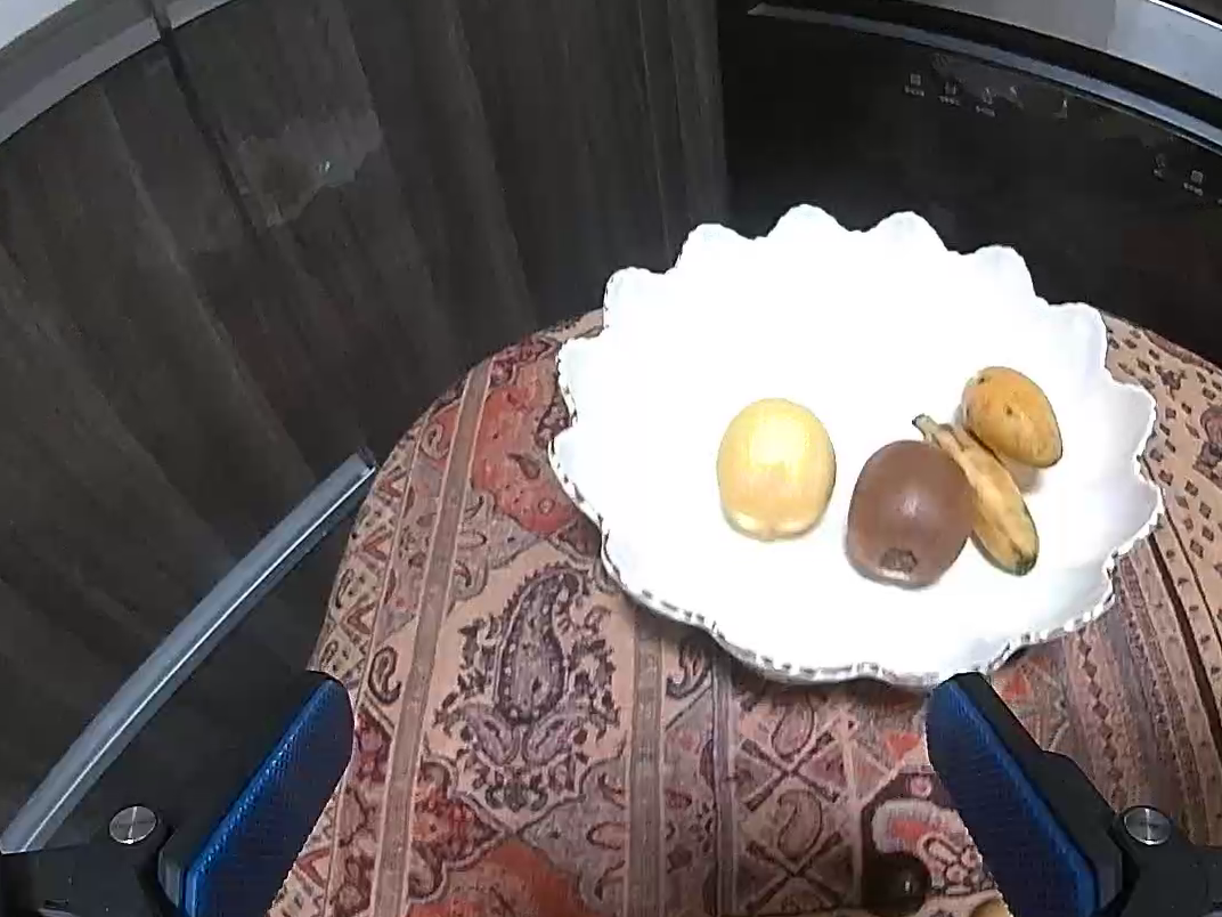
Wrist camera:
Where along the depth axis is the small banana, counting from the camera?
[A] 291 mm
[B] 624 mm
A
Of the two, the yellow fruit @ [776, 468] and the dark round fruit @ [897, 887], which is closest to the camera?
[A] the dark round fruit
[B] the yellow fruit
A
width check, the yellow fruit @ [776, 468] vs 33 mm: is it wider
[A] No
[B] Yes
B
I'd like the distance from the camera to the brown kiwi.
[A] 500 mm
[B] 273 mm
B
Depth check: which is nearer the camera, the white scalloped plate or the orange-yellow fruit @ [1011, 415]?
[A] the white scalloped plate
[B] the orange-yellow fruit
B
